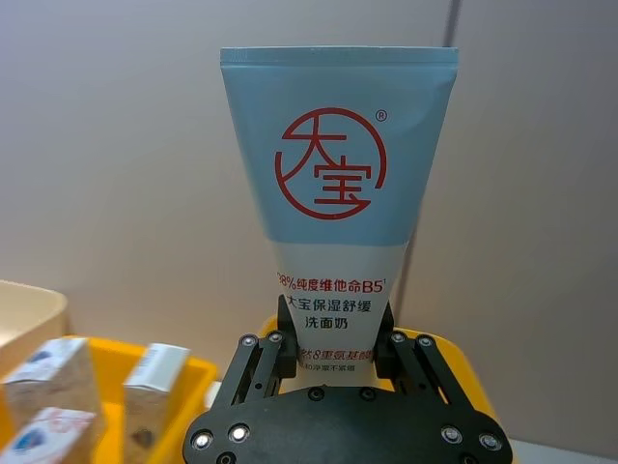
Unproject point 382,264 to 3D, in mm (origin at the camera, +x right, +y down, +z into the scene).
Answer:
(26, 12, 138)

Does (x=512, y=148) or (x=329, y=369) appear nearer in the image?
(x=329, y=369)

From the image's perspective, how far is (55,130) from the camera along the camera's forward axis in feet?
1.389

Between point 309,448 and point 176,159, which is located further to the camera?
point 176,159

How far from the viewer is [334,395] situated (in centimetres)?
11.9

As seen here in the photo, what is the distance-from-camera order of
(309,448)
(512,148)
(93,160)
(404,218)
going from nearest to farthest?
(309,448) < (404,218) < (512,148) < (93,160)

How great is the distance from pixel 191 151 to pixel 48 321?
25.0 cm

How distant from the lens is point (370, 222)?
128 millimetres

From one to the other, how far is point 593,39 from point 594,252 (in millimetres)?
194

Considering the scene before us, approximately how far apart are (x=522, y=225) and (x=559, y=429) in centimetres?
24.4

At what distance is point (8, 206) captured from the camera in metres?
0.460

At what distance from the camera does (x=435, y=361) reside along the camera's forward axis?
14.2 cm

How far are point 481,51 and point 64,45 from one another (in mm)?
420

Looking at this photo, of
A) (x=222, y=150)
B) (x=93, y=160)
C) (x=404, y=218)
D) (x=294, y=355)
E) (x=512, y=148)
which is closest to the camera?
(x=404, y=218)

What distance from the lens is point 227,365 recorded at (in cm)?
47.1

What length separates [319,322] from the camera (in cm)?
14.8

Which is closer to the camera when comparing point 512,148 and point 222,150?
point 512,148

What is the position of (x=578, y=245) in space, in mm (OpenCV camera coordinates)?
(262, 13, 367)

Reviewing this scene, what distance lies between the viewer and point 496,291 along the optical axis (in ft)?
1.288

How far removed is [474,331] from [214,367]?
0.908ft

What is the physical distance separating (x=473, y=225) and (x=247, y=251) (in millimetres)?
240

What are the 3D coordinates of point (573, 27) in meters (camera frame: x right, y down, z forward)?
(0.226, -0.176, 0.323)

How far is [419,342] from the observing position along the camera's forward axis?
15.0 cm
